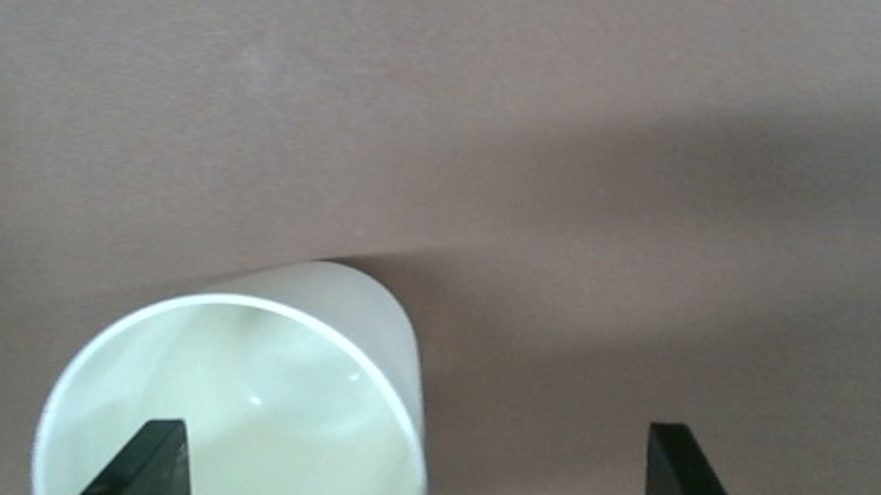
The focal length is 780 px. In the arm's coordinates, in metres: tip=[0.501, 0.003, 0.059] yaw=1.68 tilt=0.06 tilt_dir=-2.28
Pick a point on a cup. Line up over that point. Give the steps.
Cup: at (236, 467)
Going straight down, the gripper lands at: (418, 466)
Error right in the image ≈ -0.052 m
Error up in the image ≈ -0.015 m
Image right, in the arm's axes = (cos(yaw), sin(yaw)) = (cos(1.68), sin(1.68)) = (-0.109, 0.994)
Image up, in the arm's axes = (-sin(yaw), cos(yaw)) = (-0.994, -0.109)
Move = error right * image right + error up * image up = -0.052 * (-0.109, 0.994) + (-0.015) * (-0.994, -0.109) = (0.021, -0.050) m
Goal = tip + move = (0.501, 0.003) + (0.021, -0.050) = (0.522, -0.047) m
Length of the move = sqrt(0.021^2 + (-0.050)^2) = 0.054 m
Lined up before the move (within 0.02 m)? 0.054 >= 0.02, so no
